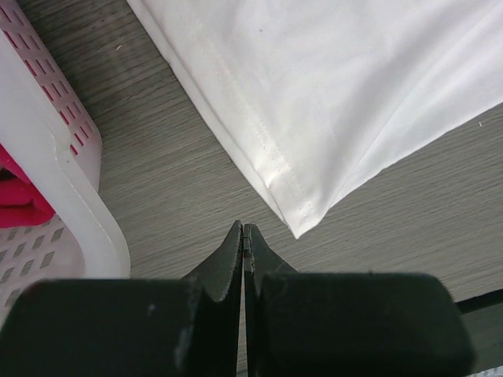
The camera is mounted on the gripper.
Prompt: Suppose a fan blew on the white basket seen at x=49, y=133 from the side that faces the centre of the picture. Which way would it get pushed, left or right?
Response: Left.

Prompt: To set a sponge in the opposite half of the image from the part of the white basket seen at x=49, y=133, should the robot put it in the left or right half?
Response: Right.

